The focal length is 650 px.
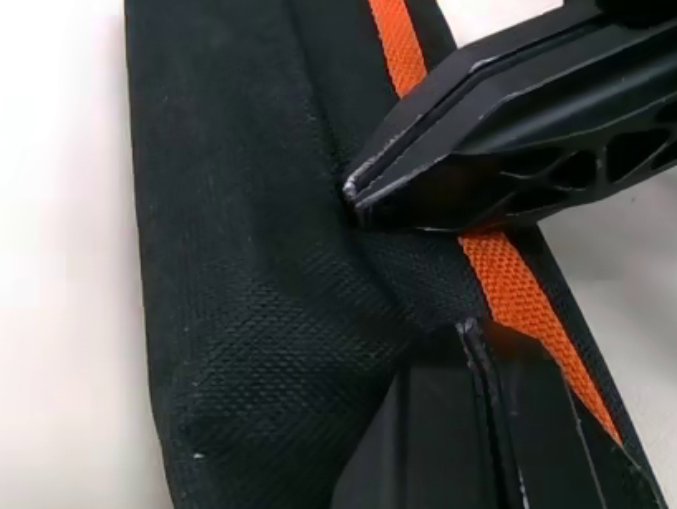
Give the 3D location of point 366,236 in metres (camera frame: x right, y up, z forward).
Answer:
(0.005, 0.003, 0.109)

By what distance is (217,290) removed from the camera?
0.328 feet

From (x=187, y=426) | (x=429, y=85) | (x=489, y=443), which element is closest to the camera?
(x=489, y=443)

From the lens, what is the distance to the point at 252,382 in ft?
0.288

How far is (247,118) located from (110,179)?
4.3 centimetres

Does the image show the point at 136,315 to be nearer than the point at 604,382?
No

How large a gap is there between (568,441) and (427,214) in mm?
52

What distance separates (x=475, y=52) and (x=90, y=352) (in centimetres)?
8.6

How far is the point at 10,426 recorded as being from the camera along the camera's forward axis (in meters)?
0.111

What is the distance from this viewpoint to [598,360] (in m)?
0.097

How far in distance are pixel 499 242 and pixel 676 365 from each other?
43 millimetres

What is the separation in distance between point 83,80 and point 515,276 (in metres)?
0.121

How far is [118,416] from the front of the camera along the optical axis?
0.113m

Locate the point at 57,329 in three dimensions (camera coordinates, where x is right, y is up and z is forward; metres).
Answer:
(-0.051, -0.014, 0.124)

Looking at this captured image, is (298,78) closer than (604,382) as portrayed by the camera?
No

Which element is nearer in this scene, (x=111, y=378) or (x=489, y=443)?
(x=489, y=443)

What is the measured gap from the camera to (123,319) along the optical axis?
12.6cm

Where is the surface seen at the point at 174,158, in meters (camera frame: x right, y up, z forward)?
(-0.029, 0.017, 0.123)

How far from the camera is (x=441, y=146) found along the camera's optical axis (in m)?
0.103

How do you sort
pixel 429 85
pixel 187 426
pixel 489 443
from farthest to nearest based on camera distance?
pixel 429 85
pixel 187 426
pixel 489 443

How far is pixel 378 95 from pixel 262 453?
7.6 cm

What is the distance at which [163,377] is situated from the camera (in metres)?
0.096

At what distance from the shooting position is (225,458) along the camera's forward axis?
0.084 metres
